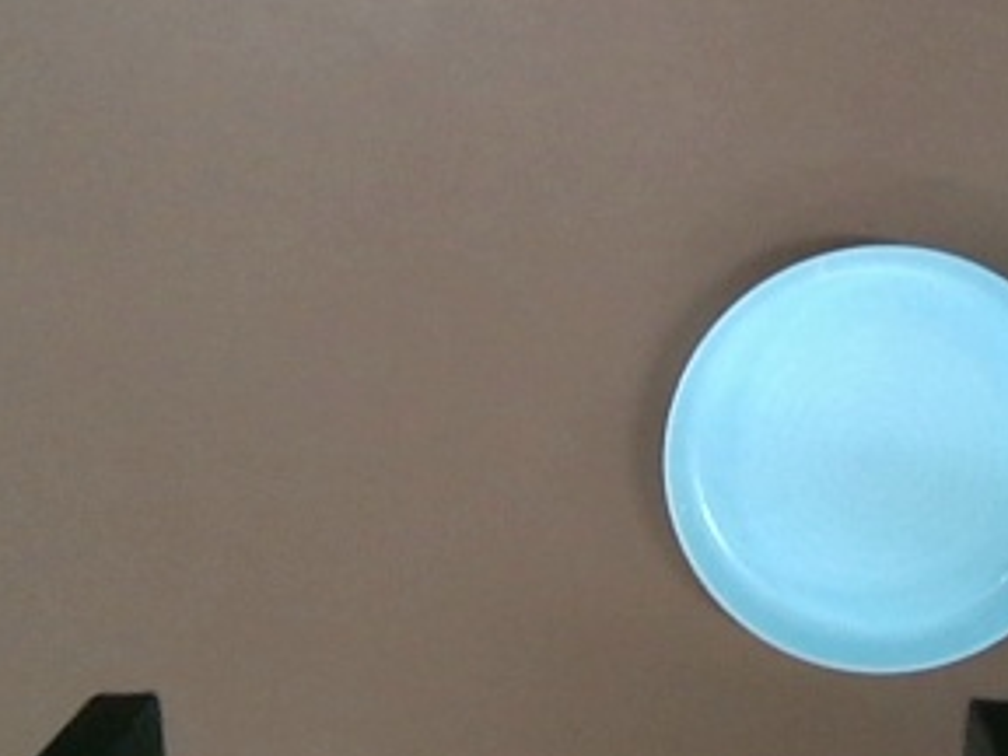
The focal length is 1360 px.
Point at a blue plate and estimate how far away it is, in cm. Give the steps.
Pixel: (883, 421)
Opposite edges: (885, 246), (885, 670)
Size in pixels = 670 − 246 = 424 px
Physical size ≈ 18.6 cm
Distance from the camera = focal length × physical size ÷ size in pixels = 1360 × 18.6 ÷ 424 = 59.7 cm
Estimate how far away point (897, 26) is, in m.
0.574
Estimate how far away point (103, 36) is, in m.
0.588
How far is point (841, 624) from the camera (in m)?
0.596
